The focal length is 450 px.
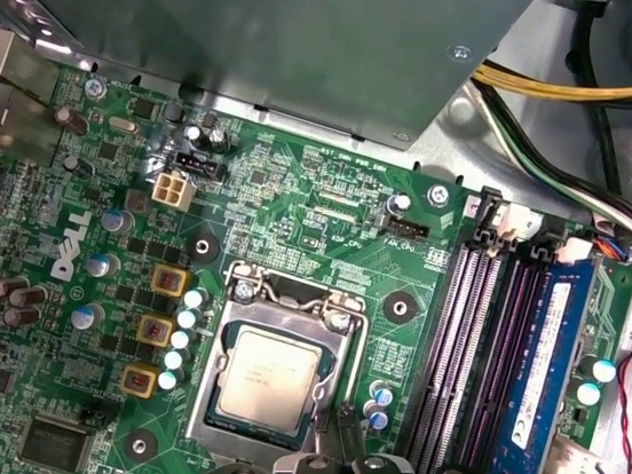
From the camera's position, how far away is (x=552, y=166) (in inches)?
6.50

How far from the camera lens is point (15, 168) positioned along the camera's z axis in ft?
0.544

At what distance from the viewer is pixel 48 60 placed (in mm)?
164

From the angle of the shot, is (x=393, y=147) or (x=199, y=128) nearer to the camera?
(x=199, y=128)

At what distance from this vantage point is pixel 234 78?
0.520 ft

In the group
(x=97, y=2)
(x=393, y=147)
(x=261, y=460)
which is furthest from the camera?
(x=393, y=147)

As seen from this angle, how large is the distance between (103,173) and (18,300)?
0.053m

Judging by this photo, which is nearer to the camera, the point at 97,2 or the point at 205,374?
the point at 97,2

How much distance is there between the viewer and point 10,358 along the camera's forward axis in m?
0.160

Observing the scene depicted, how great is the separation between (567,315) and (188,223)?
13.2 cm

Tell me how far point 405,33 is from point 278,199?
0.080 m

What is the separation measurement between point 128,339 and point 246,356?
44mm

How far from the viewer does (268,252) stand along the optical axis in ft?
0.545

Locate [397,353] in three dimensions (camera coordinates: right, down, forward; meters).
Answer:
(0.030, 0.042, 0.164)

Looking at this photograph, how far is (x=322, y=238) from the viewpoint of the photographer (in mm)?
167

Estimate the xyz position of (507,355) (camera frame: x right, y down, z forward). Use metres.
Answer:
(0.067, 0.041, 0.156)

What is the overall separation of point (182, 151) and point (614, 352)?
0.175 meters

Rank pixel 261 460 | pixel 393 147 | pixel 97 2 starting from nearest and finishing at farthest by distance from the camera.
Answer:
pixel 97 2, pixel 261 460, pixel 393 147

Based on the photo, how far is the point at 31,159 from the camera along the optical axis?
0.160m

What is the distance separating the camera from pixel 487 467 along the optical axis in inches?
6.00

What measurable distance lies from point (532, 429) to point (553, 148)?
0.356 ft

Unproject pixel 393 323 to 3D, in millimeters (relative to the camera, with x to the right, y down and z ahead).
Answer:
(28, 32, 165)

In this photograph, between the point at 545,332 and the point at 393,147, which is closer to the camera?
the point at 545,332
